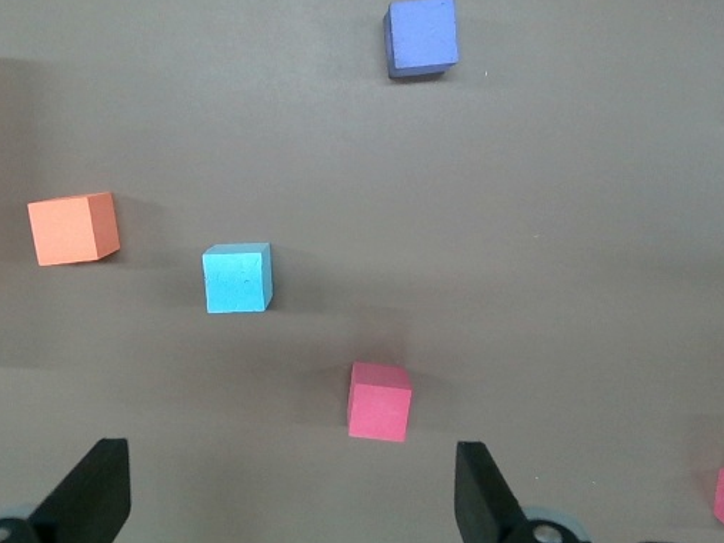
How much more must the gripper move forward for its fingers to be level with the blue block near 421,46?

Approx. 14.2 inches.

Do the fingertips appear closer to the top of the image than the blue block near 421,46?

No.

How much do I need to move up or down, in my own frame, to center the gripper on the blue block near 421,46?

Up 8.4 inches.

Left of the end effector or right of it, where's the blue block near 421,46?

Right.

